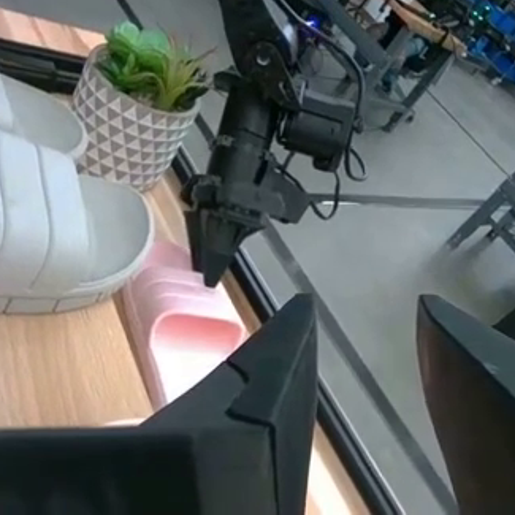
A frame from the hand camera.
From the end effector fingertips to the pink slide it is 40 centimetres.
